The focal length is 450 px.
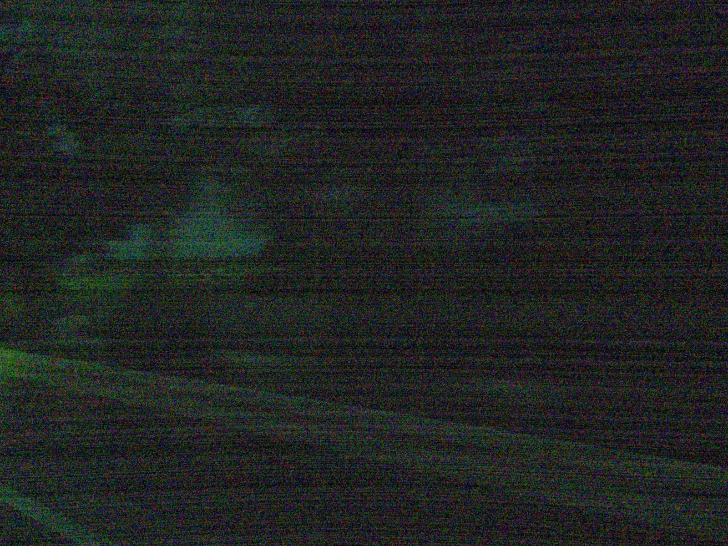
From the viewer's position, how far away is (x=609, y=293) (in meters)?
4.09

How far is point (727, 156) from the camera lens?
3.55 m

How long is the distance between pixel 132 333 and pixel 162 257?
1.44 m

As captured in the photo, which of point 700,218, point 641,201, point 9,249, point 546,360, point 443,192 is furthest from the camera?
point 9,249

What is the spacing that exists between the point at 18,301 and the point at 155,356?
6.66 meters

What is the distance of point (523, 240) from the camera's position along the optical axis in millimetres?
4777

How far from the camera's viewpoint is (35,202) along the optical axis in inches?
393

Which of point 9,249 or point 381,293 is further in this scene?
point 9,249

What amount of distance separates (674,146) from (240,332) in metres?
15.2

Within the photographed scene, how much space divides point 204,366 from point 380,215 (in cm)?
419

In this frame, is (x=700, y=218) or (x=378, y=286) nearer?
(x=700, y=218)

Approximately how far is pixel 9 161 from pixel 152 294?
6081 mm

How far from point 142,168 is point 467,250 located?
6.05 metres

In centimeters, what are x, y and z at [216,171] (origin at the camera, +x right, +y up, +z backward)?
(-283, 185, -846)

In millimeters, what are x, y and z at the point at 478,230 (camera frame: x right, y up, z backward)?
(1219, 438, -4842)

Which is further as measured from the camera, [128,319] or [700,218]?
[128,319]

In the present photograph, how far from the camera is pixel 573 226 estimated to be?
14.6 ft

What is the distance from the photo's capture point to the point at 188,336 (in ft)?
27.8

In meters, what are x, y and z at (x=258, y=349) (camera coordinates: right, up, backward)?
(-3.70, -2.56, -15.45)

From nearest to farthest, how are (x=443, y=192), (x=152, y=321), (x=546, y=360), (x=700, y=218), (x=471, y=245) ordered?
(x=700, y=218)
(x=546, y=360)
(x=443, y=192)
(x=471, y=245)
(x=152, y=321)

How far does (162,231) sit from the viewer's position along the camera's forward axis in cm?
821

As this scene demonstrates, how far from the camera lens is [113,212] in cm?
1063

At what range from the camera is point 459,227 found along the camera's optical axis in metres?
5.36
